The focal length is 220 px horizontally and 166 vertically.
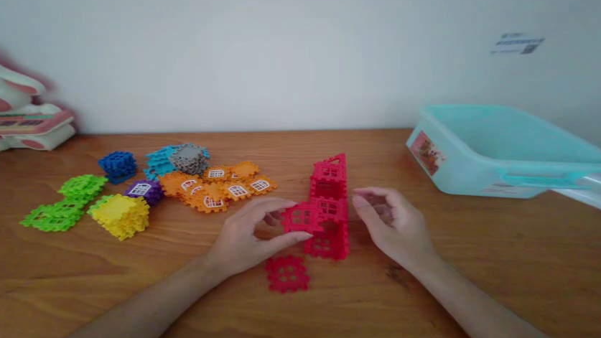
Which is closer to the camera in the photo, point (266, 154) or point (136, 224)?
point (136, 224)

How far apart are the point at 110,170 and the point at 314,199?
0.413m

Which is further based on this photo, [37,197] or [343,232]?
[37,197]

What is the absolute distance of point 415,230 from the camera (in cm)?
30.6

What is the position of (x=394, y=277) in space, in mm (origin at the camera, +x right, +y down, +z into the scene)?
(116, 183, 330)

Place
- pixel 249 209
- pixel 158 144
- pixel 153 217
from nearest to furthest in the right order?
1. pixel 249 209
2. pixel 153 217
3. pixel 158 144

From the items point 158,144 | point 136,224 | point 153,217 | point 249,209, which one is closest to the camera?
point 249,209

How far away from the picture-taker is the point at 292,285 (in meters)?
0.297

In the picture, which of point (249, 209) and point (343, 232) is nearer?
point (249, 209)

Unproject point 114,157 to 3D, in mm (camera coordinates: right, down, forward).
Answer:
(-382, -31, 392)

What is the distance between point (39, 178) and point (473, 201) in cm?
88.8

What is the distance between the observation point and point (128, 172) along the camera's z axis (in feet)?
1.364

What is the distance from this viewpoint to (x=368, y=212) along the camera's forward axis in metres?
0.313

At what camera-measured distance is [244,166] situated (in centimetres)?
46.8

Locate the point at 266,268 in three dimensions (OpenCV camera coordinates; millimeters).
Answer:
(-47, 179, 309)

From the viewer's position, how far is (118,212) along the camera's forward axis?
0.285m

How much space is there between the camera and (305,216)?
30.0 cm

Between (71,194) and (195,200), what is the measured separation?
23.5 centimetres

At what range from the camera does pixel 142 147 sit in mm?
501

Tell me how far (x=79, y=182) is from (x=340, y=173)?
1.605 ft

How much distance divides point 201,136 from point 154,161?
0.163 meters

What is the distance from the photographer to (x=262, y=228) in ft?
1.070

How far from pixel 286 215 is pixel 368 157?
1.043ft
